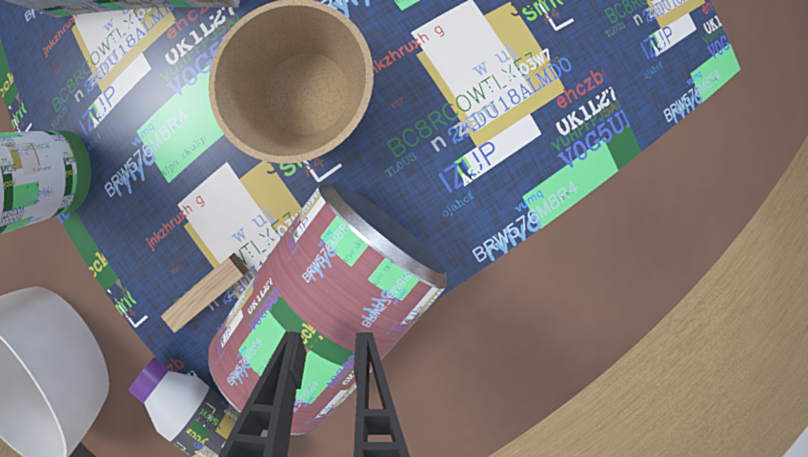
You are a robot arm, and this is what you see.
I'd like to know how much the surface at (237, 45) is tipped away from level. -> 85°
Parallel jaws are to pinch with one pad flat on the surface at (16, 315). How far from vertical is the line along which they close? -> 88°
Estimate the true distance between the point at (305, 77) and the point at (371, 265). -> 0.110 metres
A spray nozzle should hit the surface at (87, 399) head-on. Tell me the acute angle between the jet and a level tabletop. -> 4°
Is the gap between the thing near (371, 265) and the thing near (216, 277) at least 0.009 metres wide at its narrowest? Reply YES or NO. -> YES
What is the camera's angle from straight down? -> 14°
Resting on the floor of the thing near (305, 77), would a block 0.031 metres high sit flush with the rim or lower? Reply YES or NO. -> YES
